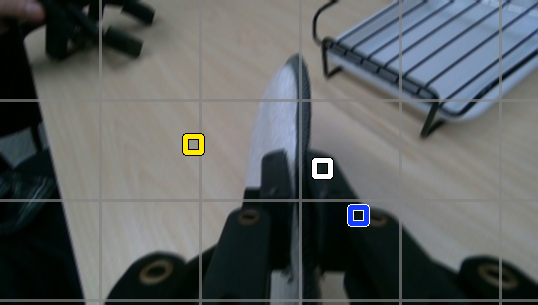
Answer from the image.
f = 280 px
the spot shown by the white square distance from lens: 87 millimeters
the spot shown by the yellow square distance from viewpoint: 251 millimeters
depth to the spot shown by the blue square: 70 millimeters
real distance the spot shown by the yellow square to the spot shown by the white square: 185 millimeters
